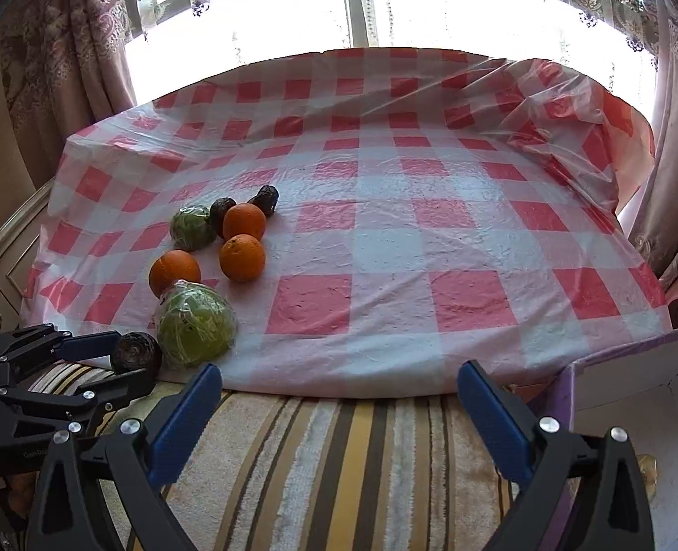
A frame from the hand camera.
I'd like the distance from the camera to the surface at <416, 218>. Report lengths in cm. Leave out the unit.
26.2
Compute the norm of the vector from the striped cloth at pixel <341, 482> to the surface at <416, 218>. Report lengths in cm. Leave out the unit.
22.6
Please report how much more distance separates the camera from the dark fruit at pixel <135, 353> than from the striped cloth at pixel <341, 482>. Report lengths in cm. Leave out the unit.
5.2
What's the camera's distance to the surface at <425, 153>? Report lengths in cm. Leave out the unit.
38.4
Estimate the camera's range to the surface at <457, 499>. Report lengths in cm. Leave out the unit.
9.9
